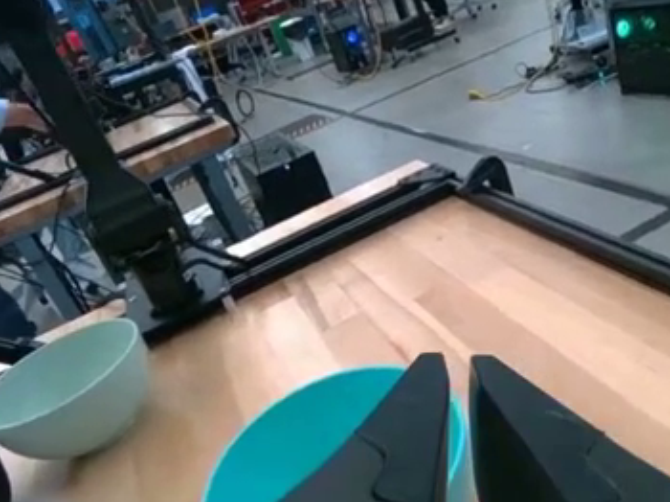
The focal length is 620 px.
Give the lateral move that would center the gripper on the light teal bowl at pixel (295,435). It comes to 7.7 cm to the left.
I'd like the distance from the camera to the light teal bowl at pixel (295,435). It's 37.4 cm away.
